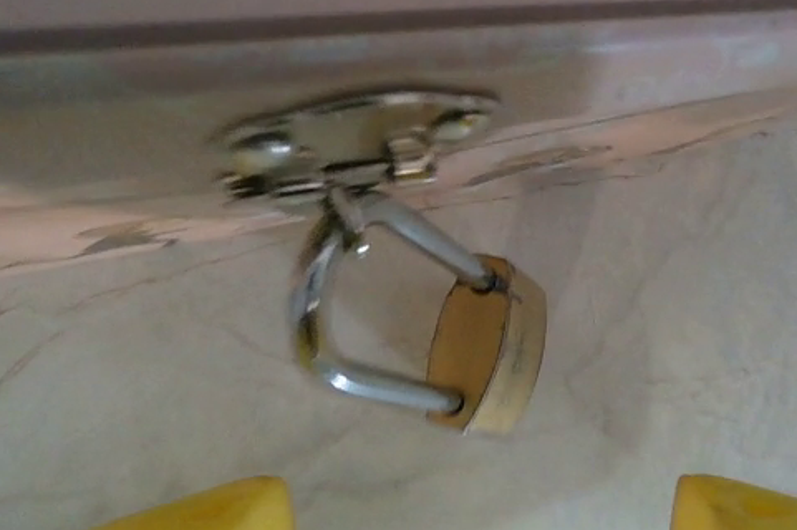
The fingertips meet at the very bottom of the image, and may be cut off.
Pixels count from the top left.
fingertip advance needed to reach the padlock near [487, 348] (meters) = 0.024
